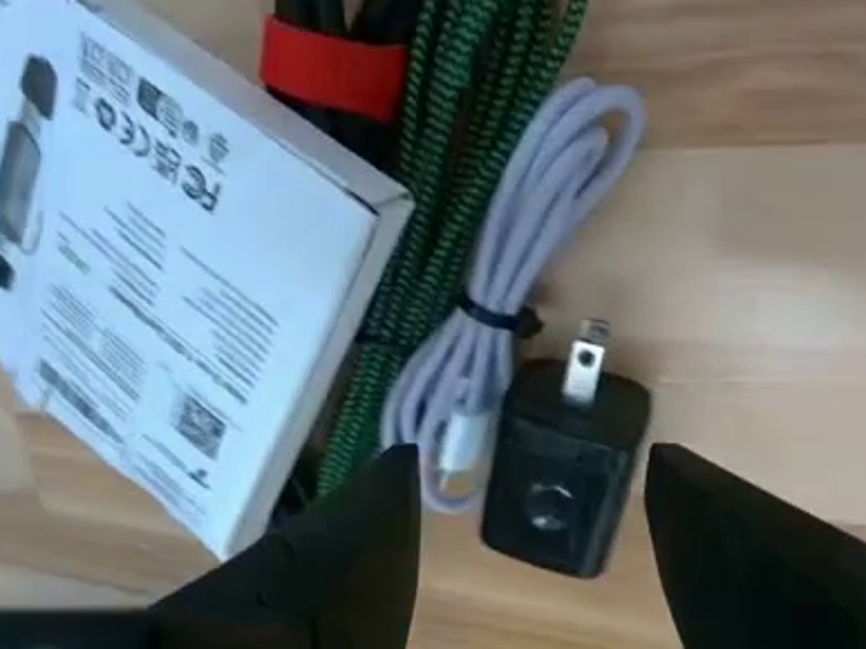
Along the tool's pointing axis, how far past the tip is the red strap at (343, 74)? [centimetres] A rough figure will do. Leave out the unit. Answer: 6
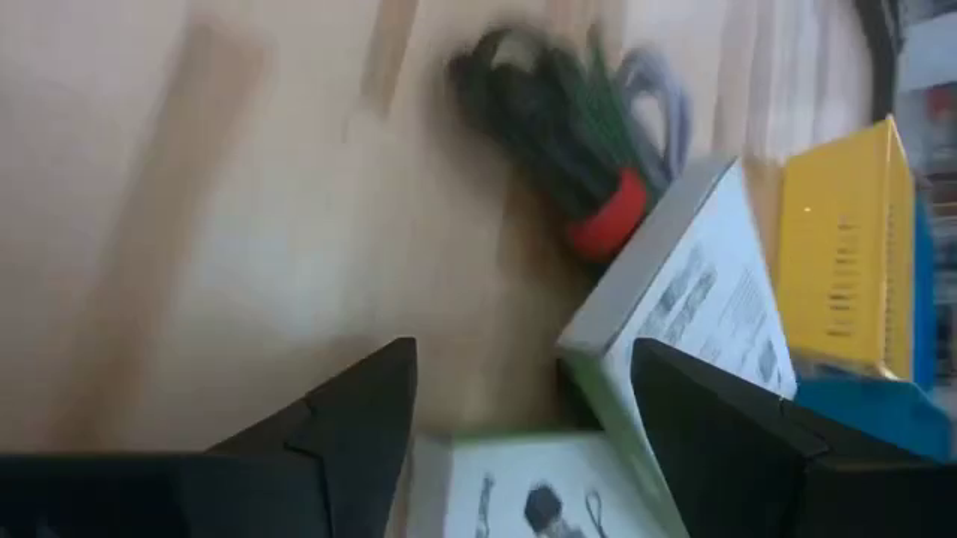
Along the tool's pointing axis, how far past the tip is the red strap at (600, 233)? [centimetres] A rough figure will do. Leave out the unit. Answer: 4
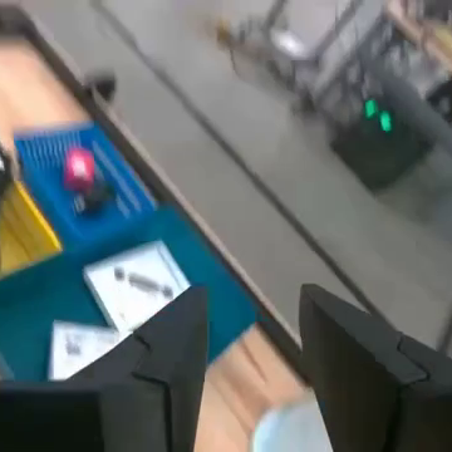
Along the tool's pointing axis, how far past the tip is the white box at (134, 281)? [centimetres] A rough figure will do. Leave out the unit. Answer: 33
